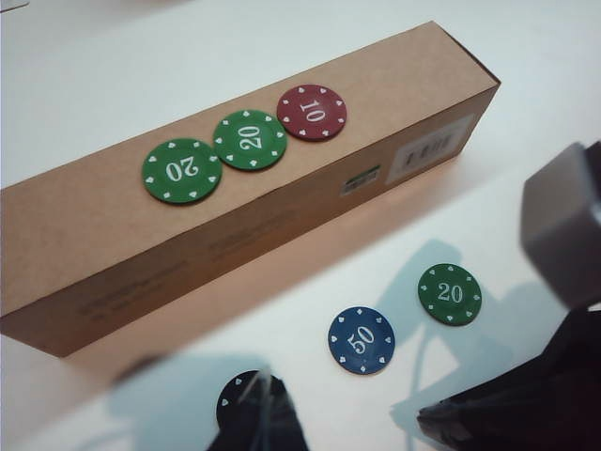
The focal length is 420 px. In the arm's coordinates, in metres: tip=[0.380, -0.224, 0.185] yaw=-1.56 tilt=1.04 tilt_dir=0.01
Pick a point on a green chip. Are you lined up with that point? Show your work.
Green chip: at (182, 168)
Where the gripper would land if lowered vertically: (287, 446)
Error right in the picture ~ -0.056 m
Error up in the picture ~ 0.118 m
Picture right, in the arm's axes = (cos(yaw), sin(yaw)) = (cos(-1.56), sin(-1.56)) = (0.011, -1.000)
Picture up, in the arm's axes = (-sin(yaw), cos(yaw)) = (1.000, 0.011)
Move = error right * picture right + error up * picture up = -0.056 * (0.011, -1.000) + 0.118 * (1.000, 0.011) = (0.117, 0.057) m
Target = tip + move = (0.380, -0.224) + (0.117, 0.057) = (0.497, -0.167) m
Length of the move = sqrt(0.117**2 + 0.057**2) = 0.130 m
Lined up (within 0.02 m)? 0.130 >= 0.02, so no
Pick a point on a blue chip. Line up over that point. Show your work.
Blue chip: at (360, 335)
Where the gripper would land if lowered vertically: (287, 446)
Error right in the picture ~ 0.041 m
Error up in the picture ~ 0.058 m
Picture right, in the arm's axes = (cos(yaw), sin(yaw)) = (cos(-1.56), sin(-1.56)) = (0.011, -1.000)
Picture up, in the arm's axes = (-sin(yaw), cos(yaw)) = (1.000, 0.011)
Move = error right * picture right + error up * picture up = 0.041 * (0.011, -1.000) + 0.058 * (1.000, 0.011) = (0.058, -0.040) m
Target = tip + move = (0.380, -0.224) + (0.058, -0.040) = (0.438, -0.264) m
Length of the move = sqrt(0.058**2 + (-0.040)**2) = 0.070 m
Lined up before the move (within 0.02 m)? 0.070 >= 0.02, so no
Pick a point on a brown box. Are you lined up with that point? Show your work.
Brown box: at (97, 254)
Where the gripper would land if lowered vertically: (287, 446)
Error right in the picture ~ -0.087 m
Error up in the picture ~ 0.071 m
Picture right, in the arm's axes = (cos(yaw), sin(yaw)) = (cos(-1.56), sin(-1.56)) = (0.011, -1.000)
Picture up, in the arm's axes = (-sin(yaw), cos(yaw)) = (1.000, 0.011)
Move = error right * picture right + error up * picture up = -0.087 * (0.011, -1.000) + 0.071 * (1.000, 0.011) = (0.070, 0.088) m
Target = tip + move = (0.380, -0.224) + (0.070, 0.088) = (0.450, -0.136) m
Length of the move = sqrt(0.070**2 + 0.088**2) = 0.112 m
Lined up (within 0.02 m)? 0.112 >= 0.02, so no
